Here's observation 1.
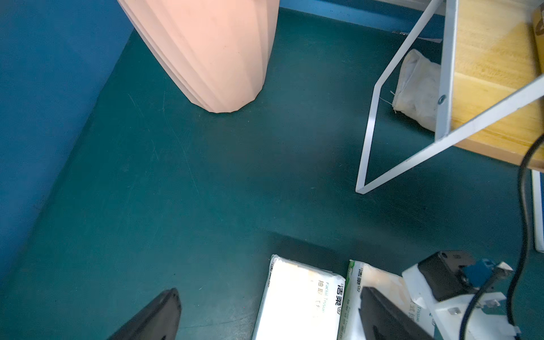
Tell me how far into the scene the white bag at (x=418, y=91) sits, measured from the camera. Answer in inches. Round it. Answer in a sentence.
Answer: The white bag at (x=418, y=91) appears at a camera distance of 13 in.
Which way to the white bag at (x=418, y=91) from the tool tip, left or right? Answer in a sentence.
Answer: Measured against the claw, the white bag at (x=418, y=91) lies right.
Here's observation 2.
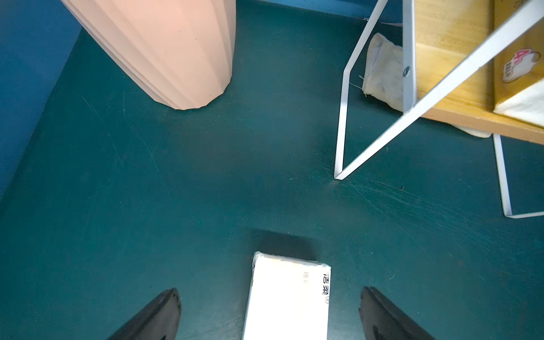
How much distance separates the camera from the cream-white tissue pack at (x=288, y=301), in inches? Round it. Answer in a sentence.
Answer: Seen from the camera, the cream-white tissue pack at (x=288, y=301) lies at a depth of 8 in.
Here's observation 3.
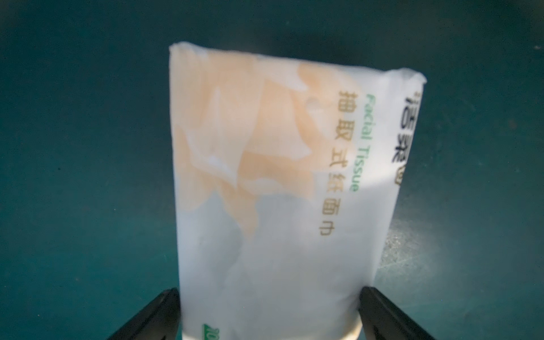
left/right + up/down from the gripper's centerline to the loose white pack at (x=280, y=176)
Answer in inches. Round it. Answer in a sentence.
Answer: The planar move that aligns the end effector with the loose white pack at (x=280, y=176) is 0 in to the right and 2 in up.
